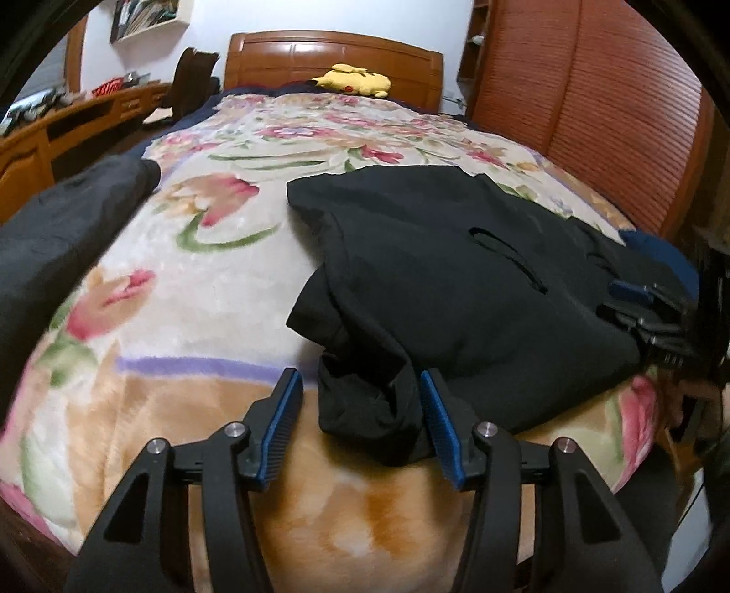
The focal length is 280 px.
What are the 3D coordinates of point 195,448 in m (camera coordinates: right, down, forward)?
(-0.051, 0.044, 0.067)

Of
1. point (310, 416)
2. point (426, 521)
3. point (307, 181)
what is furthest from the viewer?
point (307, 181)

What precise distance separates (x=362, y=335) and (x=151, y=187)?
0.364 m

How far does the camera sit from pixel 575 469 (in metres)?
0.051

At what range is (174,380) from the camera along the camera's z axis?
0.352ft

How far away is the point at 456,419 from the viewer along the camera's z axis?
80 millimetres

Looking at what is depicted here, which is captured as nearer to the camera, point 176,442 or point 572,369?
point 176,442

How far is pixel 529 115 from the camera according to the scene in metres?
0.948

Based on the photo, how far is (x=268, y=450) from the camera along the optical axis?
0.069m

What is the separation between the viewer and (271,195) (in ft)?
0.961

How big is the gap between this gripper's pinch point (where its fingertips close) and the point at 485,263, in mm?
93

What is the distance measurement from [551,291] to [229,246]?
0.804 ft

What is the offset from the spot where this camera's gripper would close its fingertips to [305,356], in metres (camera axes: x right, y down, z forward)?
(-0.028, -0.009, 0.008)

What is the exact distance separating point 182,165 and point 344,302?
1.492ft

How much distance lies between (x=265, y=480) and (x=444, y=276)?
0.382 ft

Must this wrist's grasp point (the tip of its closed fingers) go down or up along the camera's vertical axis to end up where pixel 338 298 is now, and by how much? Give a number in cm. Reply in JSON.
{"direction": "up", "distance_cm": 3.7}

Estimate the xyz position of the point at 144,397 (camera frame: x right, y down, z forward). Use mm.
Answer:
(-101, 43, 96)

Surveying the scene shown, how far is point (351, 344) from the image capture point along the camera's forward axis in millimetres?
114

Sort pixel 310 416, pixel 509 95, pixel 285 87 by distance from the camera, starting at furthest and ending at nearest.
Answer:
pixel 285 87, pixel 509 95, pixel 310 416

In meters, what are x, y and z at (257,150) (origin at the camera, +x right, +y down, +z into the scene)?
(-0.189, -0.277, 0.427)

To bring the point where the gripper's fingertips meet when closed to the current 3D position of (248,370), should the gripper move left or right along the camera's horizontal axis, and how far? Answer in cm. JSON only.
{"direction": "left", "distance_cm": 5.4}

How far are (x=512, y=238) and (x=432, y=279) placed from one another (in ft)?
0.496

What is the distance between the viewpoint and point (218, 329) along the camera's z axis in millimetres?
142

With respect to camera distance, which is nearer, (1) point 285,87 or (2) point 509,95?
(2) point 509,95

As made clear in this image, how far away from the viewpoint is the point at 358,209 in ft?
0.708

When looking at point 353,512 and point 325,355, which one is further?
point 325,355

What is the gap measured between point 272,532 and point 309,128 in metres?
0.769
